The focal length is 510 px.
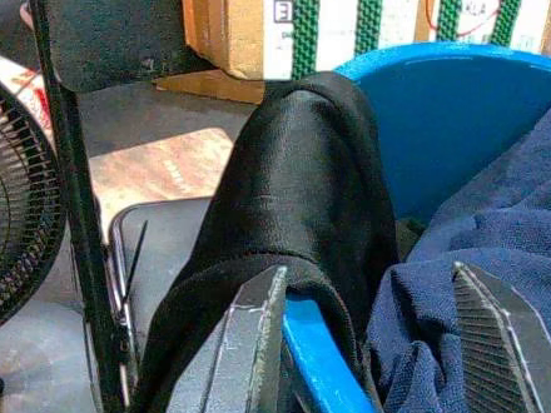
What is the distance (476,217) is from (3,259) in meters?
0.440

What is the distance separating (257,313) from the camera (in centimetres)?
8.9

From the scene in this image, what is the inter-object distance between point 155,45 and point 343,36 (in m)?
0.146

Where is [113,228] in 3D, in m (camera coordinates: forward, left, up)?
(0.508, 0.158, -0.021)

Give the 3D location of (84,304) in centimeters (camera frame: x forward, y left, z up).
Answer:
(42.7, 15.7, -8.1)

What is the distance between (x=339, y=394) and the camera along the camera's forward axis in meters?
0.130

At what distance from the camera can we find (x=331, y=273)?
156mm

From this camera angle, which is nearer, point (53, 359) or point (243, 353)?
point (243, 353)

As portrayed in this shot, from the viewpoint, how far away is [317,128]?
0.683 ft

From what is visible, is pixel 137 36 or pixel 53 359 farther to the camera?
pixel 53 359

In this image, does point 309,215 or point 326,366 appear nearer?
point 326,366

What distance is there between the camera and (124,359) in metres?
0.450

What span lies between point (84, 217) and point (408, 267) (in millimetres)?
271

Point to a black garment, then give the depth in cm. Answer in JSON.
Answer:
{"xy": [289, 189], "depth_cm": 18.0}

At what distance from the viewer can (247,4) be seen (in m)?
0.279

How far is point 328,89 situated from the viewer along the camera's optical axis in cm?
22.1

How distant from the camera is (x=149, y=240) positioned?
49.9cm

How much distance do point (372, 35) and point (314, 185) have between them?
164 millimetres
